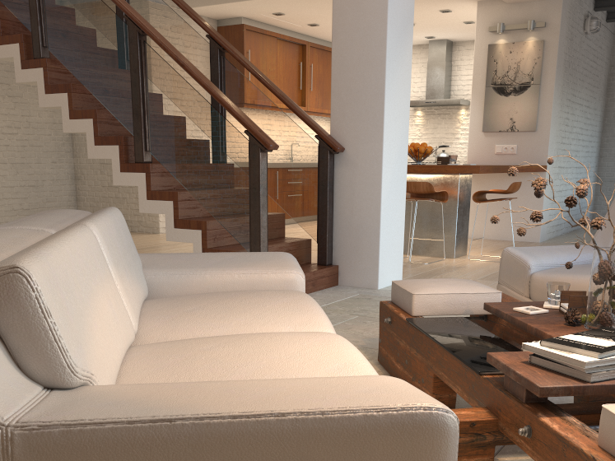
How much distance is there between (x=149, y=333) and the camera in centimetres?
236

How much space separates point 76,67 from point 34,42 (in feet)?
1.45

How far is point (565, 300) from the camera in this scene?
277 centimetres

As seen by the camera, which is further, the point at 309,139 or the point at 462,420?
the point at 309,139

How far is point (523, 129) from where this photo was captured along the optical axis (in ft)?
29.5

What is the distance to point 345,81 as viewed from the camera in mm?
5539

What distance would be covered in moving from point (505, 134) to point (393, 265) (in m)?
4.09

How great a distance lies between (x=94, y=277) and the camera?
1.91 metres

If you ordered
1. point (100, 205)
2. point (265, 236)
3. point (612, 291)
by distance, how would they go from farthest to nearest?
point (100, 205), point (265, 236), point (612, 291)

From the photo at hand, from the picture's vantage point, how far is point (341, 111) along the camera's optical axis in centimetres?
557

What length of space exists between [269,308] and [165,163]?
9.63 ft

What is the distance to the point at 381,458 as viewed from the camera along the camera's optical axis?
122cm

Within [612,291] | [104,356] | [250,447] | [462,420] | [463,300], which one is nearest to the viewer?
[250,447]

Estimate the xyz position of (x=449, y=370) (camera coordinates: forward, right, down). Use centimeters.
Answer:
(247, 50, 48)

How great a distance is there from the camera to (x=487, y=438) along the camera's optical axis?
2.05m

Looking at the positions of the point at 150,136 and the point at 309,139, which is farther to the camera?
the point at 309,139

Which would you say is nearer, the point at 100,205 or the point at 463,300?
the point at 463,300

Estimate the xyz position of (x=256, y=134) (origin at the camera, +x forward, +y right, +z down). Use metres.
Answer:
(4.78, -0.33, -0.60)

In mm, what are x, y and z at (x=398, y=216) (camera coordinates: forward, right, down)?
(5722, 707, -98)

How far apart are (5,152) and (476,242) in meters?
6.04

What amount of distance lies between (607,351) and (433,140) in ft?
35.6

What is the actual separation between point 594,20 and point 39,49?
701cm

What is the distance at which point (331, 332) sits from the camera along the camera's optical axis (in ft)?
7.42
